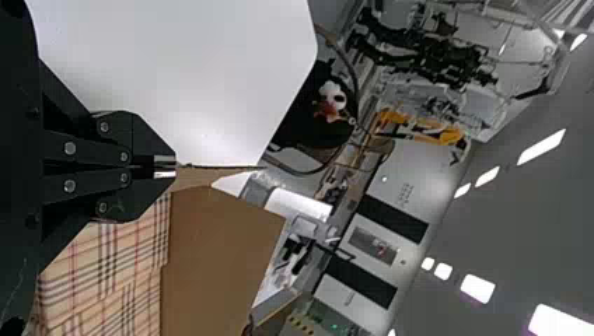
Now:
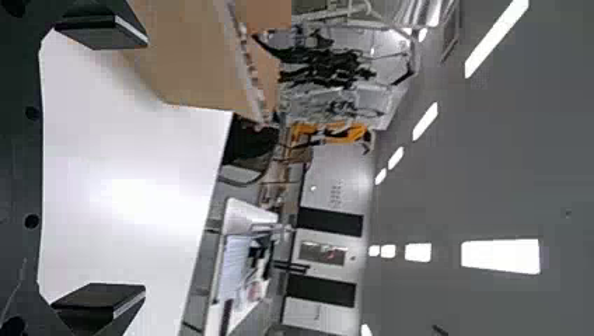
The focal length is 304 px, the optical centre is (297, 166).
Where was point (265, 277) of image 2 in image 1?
[295, 272]
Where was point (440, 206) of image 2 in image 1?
[523, 250]
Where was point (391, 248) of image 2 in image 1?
[447, 270]
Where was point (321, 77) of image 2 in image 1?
[428, 70]
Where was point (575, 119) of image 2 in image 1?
out of view
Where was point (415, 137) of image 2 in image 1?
[520, 162]
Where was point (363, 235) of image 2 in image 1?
[421, 244]
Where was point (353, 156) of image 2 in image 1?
[439, 160]
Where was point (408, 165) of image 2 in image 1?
[498, 189]
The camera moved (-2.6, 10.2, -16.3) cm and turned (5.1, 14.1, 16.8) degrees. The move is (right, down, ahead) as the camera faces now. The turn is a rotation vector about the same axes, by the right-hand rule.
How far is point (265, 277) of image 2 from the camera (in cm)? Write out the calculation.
Same point in image 1: (295, 272)
Lens distortion: small
Without the rotation = (295, 272) rotated by (-5.1, -14.1, -16.8) degrees = (255, 313)
Disparity in y = 313 - 277 = 36 px
Pixels from centre = 313 - 166 = 147 px
Depth = (focal length × move down - pixels from centre × move ahead) / disparity = (304 × 10.2 - 147 × (-16.3)) / 36 = (3100.8 - (-2396.1)) / 36 = 5496.9 / 36 = 152.7 cm
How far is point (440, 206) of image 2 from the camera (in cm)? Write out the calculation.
Same point in image 1: (523, 250)
Lens distortion: small
Without the rotation = (523, 250) rotated by (-5.1, -14.1, -16.8) degrees = (442, 214)
Disparity in y = 214 - 206 = 8 px, too small to triangulate
Depth by eye ≈ 440.7 cm
